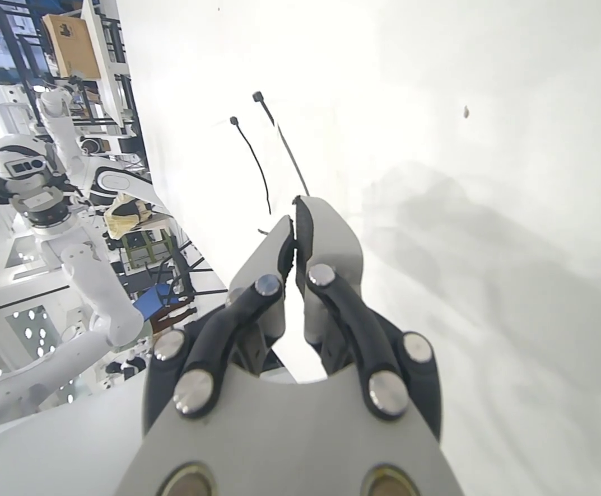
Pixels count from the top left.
How much more distant than the surface at (425, 186) is the surface at (224, 75)? Give it in centimeters. Digits only. -> 11.6
What is the depth value of the surface at (282, 169)? Give it in centimeters. Digits only. -> 20.3
Tell me the distance from the camera to the surface at (139, 463). Give it in centimeters. Digits only. -> 5.6
Which one's further back, the surface at (374, 363) or the surface at (228, 156)? -> surface at (228, 156)
Estimate how far the surface at (528, 393) lies from the surface at (425, 186) in the physical scene. Give it in centimeters. Digits only. -> 9.4
Could you check if the surface at (528, 393) is closer to the camera than 5.7 cm? -> No
